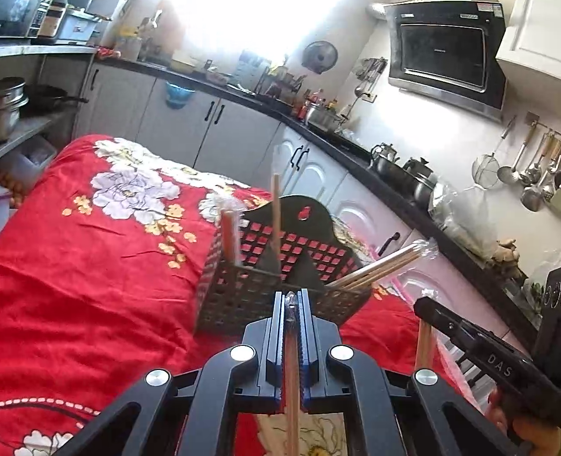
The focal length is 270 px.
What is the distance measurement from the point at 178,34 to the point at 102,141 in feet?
5.46

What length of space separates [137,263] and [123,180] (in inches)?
7.98

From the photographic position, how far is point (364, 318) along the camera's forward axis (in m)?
0.41

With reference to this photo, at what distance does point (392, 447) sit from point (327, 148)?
1148 millimetres

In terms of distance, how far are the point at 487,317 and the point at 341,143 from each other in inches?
42.64

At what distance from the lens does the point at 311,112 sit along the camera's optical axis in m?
1.58

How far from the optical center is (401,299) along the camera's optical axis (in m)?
0.55

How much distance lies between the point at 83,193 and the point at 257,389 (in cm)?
43.6

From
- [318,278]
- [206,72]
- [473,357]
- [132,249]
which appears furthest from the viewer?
[206,72]

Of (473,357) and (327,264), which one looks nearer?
(473,357)

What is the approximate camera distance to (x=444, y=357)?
442 mm

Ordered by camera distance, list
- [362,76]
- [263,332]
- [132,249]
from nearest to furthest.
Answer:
1. [263,332]
2. [132,249]
3. [362,76]

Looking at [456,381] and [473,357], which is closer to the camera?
[473,357]

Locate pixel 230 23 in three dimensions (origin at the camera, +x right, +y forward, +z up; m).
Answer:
(-0.402, 1.644, 1.606)

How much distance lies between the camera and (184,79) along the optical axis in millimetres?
1303

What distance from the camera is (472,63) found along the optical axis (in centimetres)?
87.3

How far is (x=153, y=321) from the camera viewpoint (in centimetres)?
24.8

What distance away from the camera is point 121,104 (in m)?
1.25

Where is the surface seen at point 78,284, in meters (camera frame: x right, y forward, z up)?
(-0.219, 0.228, -0.058)

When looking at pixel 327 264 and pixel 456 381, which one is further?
pixel 456 381

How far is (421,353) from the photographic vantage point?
0.19 m

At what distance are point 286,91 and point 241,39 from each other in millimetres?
583

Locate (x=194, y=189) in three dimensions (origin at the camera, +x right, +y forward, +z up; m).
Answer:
(-0.169, 0.507, 0.076)
